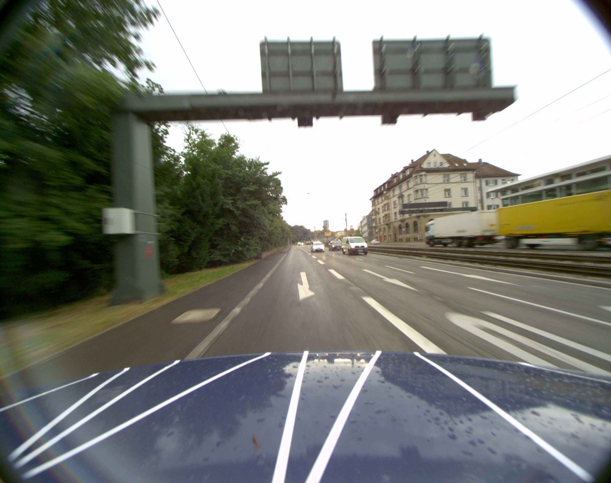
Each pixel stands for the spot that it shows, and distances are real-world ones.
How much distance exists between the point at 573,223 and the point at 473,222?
8.43m

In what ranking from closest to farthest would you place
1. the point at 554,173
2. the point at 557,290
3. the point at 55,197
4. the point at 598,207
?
the point at 55,197 → the point at 557,290 → the point at 598,207 → the point at 554,173

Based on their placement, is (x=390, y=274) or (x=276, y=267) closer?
(x=390, y=274)

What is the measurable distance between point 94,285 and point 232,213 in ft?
31.7

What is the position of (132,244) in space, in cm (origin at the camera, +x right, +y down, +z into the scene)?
(-455, 1, 558)

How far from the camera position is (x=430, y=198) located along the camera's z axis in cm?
4868

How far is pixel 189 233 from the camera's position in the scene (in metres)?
12.1

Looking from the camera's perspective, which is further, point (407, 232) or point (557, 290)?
point (407, 232)

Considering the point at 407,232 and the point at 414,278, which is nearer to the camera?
the point at 414,278

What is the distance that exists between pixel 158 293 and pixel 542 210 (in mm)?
25897

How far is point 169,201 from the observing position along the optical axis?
12.2 m

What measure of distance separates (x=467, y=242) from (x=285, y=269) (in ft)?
75.4

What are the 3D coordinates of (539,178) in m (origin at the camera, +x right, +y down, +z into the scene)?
(27.51, -7.68, 25.36)

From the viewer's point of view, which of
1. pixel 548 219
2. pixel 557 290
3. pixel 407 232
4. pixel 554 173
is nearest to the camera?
pixel 557 290

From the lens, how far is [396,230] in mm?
60465

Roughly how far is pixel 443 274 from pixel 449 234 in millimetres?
21078

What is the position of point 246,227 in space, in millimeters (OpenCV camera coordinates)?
(-5245, -1416, 18696)

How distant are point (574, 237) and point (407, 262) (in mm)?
12370

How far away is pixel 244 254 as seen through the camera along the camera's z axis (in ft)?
53.0

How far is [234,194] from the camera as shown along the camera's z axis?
666 inches

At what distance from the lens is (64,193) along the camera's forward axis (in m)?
6.56

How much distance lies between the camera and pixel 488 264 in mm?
11876

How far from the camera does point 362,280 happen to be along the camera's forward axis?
9.21 m
